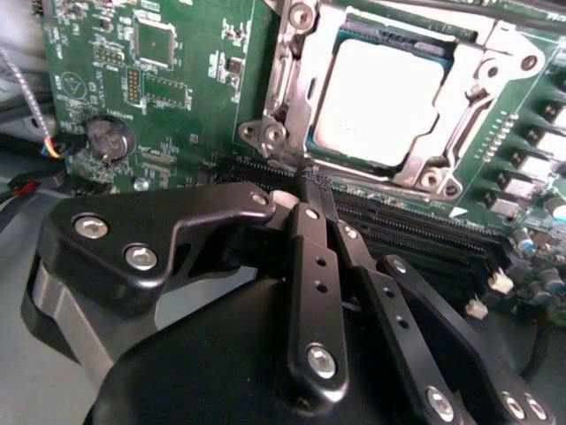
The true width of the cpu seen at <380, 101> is 1.7 inches.
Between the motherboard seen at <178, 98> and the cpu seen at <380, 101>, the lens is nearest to the cpu.
